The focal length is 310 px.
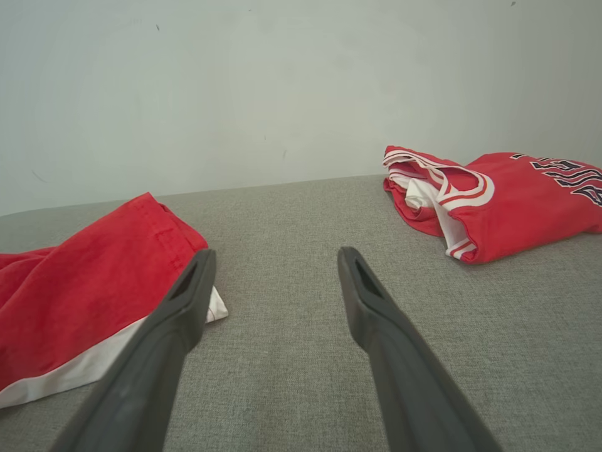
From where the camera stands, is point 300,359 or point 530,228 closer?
point 300,359

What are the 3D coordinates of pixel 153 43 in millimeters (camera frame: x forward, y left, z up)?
(478, 237, 296)

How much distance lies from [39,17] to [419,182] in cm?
64.9

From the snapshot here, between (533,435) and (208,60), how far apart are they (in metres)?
0.564

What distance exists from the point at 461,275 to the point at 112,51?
598 mm

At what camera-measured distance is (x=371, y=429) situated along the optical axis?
15.3 centimetres

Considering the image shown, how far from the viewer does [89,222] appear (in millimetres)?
375

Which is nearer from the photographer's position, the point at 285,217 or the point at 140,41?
the point at 285,217

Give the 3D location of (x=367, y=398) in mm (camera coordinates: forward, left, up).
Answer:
(166, -35, -92)

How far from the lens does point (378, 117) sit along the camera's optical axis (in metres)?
0.517

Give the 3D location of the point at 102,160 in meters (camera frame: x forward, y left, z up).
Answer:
(0.582, 0.389, 0.129)

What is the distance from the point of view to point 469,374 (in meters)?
0.170

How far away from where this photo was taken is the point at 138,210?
24.1 centimetres

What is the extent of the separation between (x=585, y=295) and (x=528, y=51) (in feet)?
1.387

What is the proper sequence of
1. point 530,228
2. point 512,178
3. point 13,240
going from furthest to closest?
point 13,240
point 512,178
point 530,228

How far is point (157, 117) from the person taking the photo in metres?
0.536

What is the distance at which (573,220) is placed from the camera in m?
0.247

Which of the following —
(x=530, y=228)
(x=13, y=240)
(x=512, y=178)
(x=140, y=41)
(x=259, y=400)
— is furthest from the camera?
(x=140, y=41)

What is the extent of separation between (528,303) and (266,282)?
0.179m

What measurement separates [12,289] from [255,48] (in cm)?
44.6

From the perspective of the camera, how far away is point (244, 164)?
1.873 ft

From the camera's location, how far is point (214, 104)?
52.0 cm

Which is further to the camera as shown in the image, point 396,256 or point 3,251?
point 3,251
